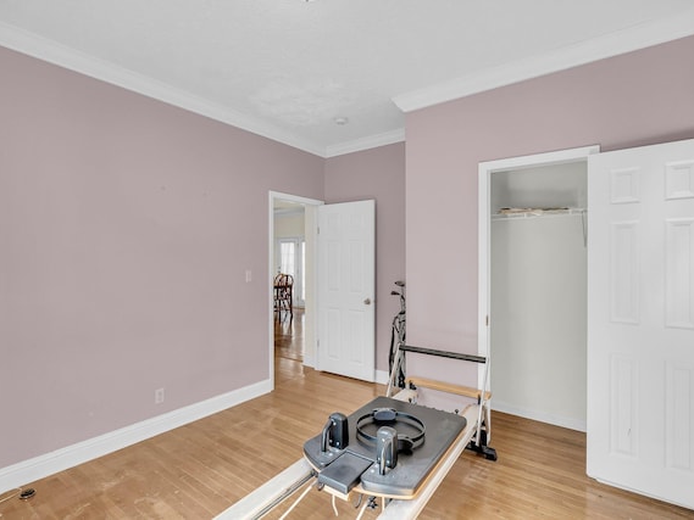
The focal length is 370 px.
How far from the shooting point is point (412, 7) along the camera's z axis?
2107 mm

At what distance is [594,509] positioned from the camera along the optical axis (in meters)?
2.14

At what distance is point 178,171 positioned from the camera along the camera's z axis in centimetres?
316

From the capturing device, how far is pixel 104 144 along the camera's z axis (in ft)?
8.83

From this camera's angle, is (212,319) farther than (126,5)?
Yes

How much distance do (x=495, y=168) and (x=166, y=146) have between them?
269cm

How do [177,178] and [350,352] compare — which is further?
[350,352]

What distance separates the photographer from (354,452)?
143 centimetres

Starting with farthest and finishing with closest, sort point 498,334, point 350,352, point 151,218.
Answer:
point 350,352, point 498,334, point 151,218

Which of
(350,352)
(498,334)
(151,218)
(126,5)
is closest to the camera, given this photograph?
(126,5)

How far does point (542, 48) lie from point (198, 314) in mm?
3397

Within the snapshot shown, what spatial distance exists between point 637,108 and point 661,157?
1.36ft

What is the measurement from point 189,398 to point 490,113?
3.46 meters

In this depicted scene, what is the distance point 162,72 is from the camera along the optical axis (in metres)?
2.81

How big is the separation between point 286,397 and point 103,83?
3164mm

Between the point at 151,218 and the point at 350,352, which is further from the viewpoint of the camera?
the point at 350,352

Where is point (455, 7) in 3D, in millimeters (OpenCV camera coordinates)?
(616, -1438, 2114)

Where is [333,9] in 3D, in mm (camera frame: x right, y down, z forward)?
(-78, -1424, 2089)

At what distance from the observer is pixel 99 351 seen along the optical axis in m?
2.67

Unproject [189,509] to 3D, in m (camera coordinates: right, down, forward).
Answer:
(-0.90, 1.43, 2.10)

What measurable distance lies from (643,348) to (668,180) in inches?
39.1

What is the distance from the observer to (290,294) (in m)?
8.89

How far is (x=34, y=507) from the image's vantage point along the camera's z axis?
6.83 feet
